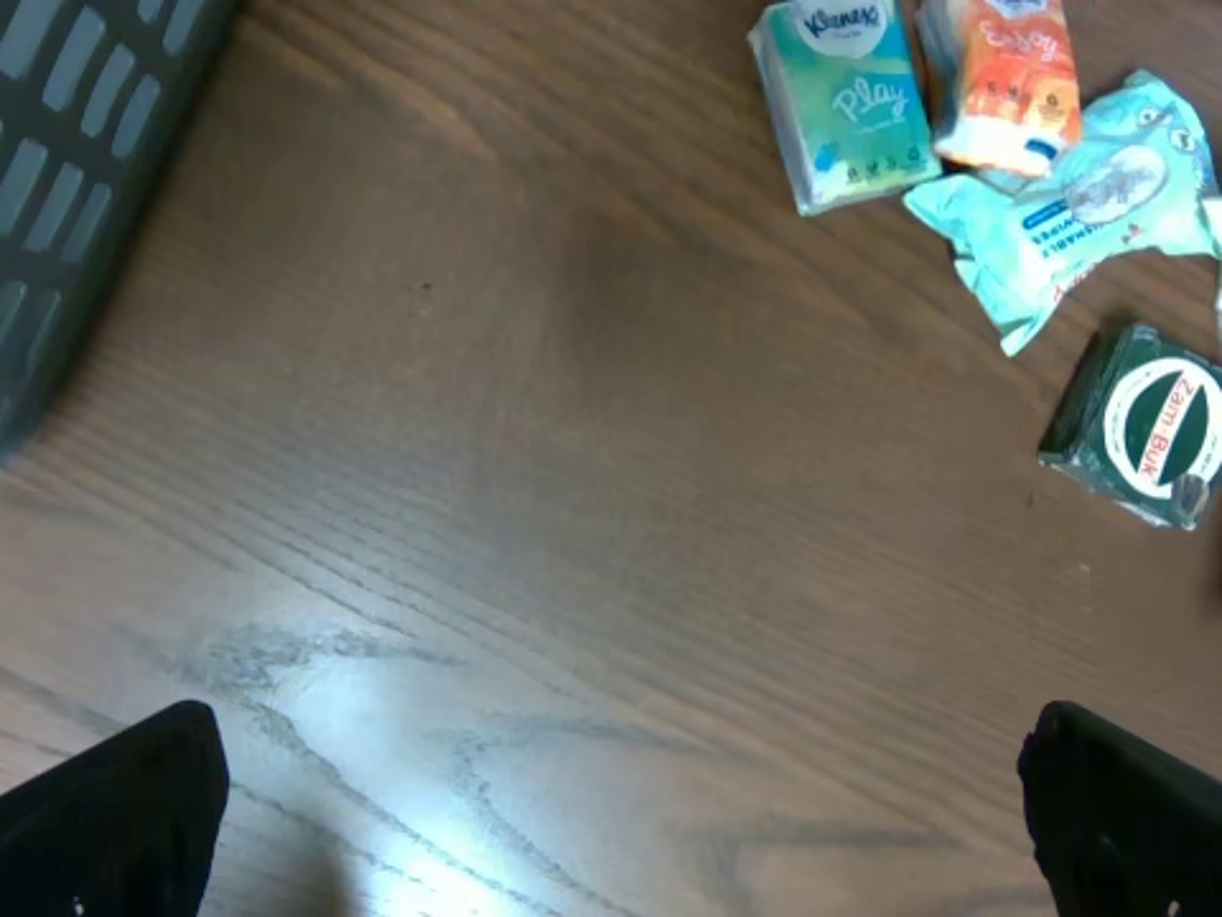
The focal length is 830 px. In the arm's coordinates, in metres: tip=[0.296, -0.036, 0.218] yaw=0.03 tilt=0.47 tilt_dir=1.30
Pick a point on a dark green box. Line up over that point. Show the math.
Dark green box: at (1139, 441)
Spot straight below the gripper: (528, 540)
Offset right in the picture: about 0.237 m
Offset up in the picture: about 0.040 m
Picture right, in the arm's axes = (cos(yaw), sin(yaw)) = (cos(0.03), sin(0.03)) = (1.000, 0.030)
Picture up, in the arm's axes = (-sin(yaw), cos(yaw)) = (-0.030, 1.000)
Move = offset right * picture right + offset up * picture up = 0.237 * (1.000, 0.030) + 0.040 * (-0.030, 1.000) = (0.236, 0.047) m
Goal = tip + move = (0.296, -0.036) + (0.236, 0.047) = (0.532, 0.011) m
Length of the move = sqrt(0.236^2 + 0.047^2) = 0.241 m
Lined up before moving (within 0.02 m)? 0.241 >= 0.02, so no
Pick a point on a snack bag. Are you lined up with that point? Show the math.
Snack bag: at (994, 39)
Spot straight below the gripper: (528, 540)
Offset right in the picture: about 0.160 m
Offset up in the picture: about 0.181 m
Picture right, in the arm's axes = (cos(yaw), sin(yaw)) = (cos(0.03), sin(0.03)) = (1.000, 0.030)
Picture up, in the arm's axes = (-sin(yaw), cos(yaw)) = (-0.030, 1.000)
Move = offset right * picture right + offset up * picture up = 0.160 * (1.000, 0.030) + 0.181 * (-0.030, 1.000) = (0.155, 0.186) m
Goal = tip + move = (0.296, -0.036) + (0.155, 0.186) = (0.451, 0.150) m
Length of the move = sqrt(0.155^2 + 0.186^2) = 0.242 m
Lined up (within 0.02 m)? 0.242 >= 0.02, so no
